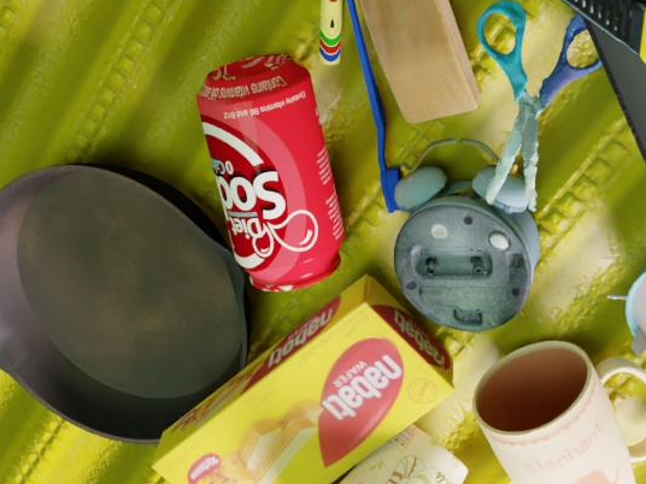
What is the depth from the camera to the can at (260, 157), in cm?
72.0
